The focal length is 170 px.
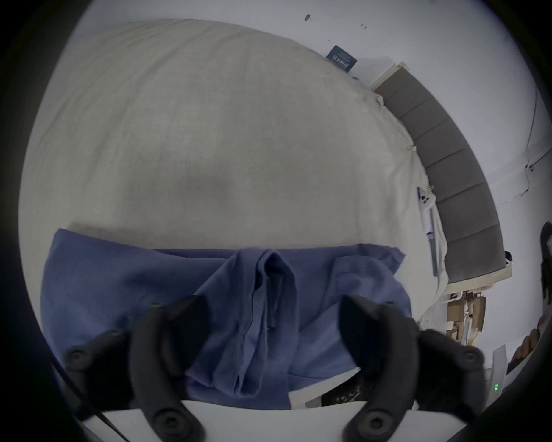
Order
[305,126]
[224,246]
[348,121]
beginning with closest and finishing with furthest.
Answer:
[224,246] < [305,126] < [348,121]

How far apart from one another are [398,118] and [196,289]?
1037mm

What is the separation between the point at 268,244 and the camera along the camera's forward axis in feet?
0.54

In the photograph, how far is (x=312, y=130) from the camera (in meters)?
0.25

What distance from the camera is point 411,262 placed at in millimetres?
312

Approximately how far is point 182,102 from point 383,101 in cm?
104.4

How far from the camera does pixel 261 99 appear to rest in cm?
21.8

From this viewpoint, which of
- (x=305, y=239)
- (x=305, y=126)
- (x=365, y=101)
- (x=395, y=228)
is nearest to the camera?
(x=305, y=239)

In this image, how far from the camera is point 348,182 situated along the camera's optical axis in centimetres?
25.6

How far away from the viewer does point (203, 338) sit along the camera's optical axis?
0.269ft

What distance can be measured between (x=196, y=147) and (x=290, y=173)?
0.11 meters

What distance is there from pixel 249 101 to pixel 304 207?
17.6 centimetres

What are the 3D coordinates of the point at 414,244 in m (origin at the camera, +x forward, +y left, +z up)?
(0.338, -0.357, -0.061)

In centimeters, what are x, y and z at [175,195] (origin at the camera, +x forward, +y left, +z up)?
(13.4, 9.1, 2.3)

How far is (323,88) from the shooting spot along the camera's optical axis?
1.133ft

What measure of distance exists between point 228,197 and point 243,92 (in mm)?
180

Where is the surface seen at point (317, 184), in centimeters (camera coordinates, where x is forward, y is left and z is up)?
(21.9, -5.6, 4.9)

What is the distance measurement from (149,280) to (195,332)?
0.07 m

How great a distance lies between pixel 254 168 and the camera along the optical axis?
7.07 inches

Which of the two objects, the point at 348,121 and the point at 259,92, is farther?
the point at 348,121

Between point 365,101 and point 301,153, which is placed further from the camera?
point 365,101

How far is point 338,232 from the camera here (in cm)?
21.5

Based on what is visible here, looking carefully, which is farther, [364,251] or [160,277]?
[364,251]
